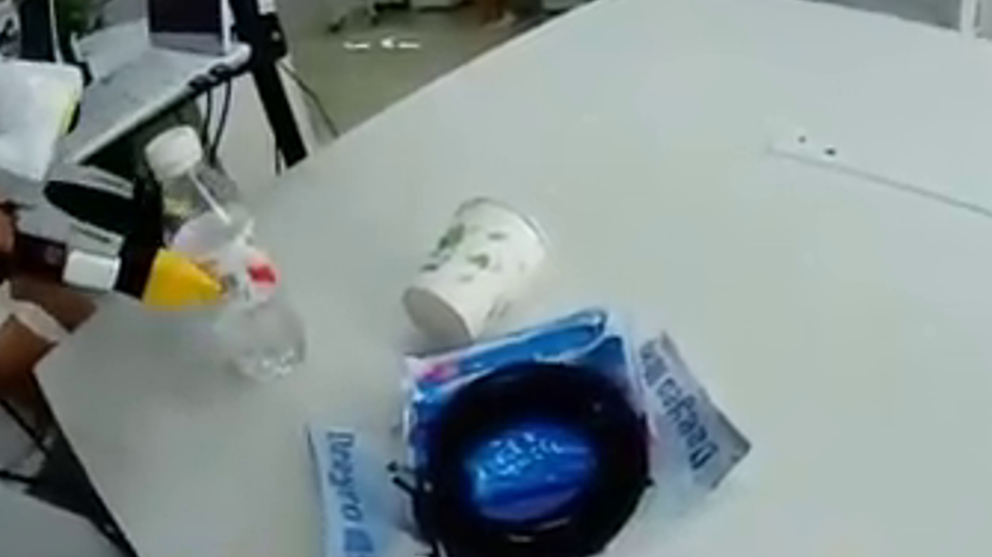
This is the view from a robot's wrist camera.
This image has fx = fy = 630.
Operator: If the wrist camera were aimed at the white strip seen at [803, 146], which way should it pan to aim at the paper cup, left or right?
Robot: left
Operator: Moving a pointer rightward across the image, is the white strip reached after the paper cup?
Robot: yes
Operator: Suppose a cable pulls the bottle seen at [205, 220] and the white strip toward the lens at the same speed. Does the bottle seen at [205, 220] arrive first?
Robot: yes
